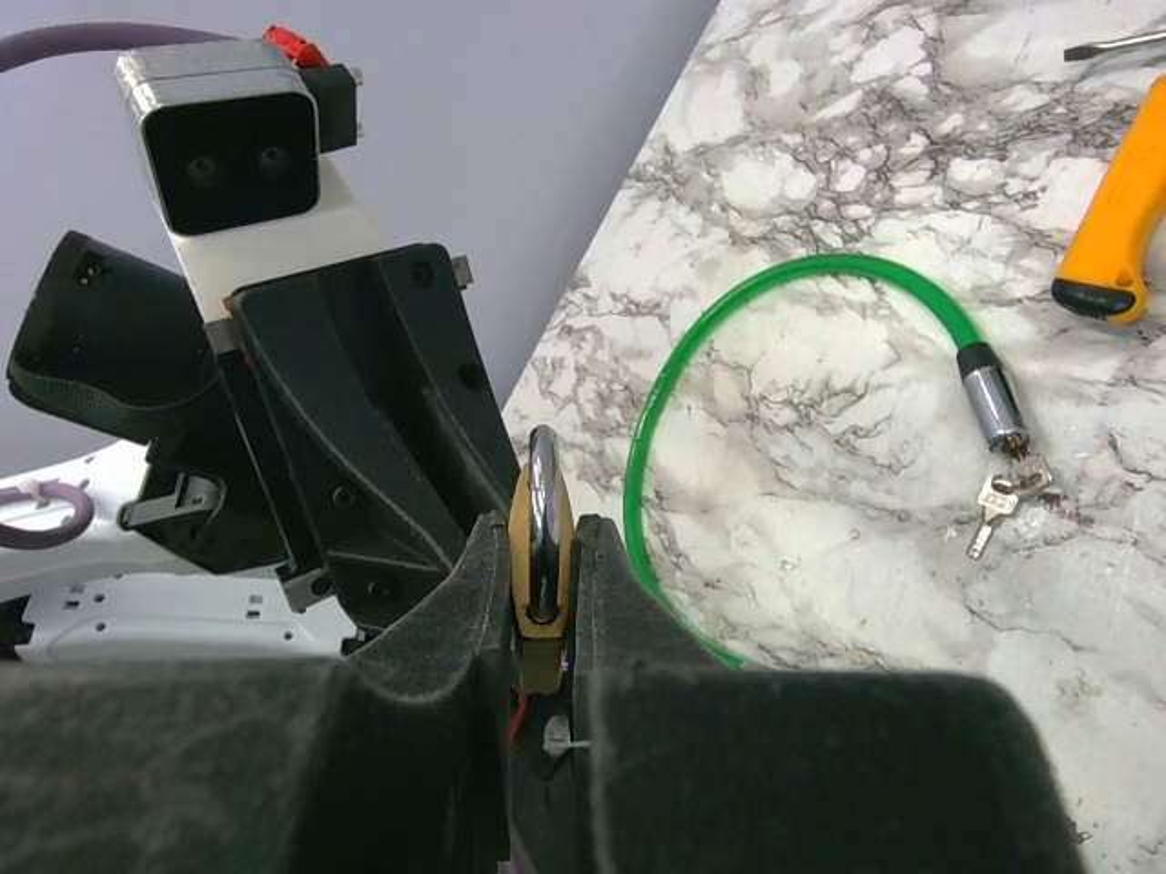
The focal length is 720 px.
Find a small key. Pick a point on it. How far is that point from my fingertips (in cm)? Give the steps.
Where the fingertips would meet: pixel (560, 535), depth ≈ 14.9 cm
Small key: pixel (997, 499), depth ≈ 33.7 cm
Forward = object depth − fingertip depth = 33.7 − 14.9 = 18.8 cm
Right of the fingertips ≈ 20.0 cm
Down from the fingertips ≈ 0.8 cm
Distance = √(forward² + right² + down²) = √(18.8² + 20.0² + 0.8²) = 27.5 cm
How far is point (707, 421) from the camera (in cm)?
51.2
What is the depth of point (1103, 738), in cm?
27.8
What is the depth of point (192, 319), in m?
0.246
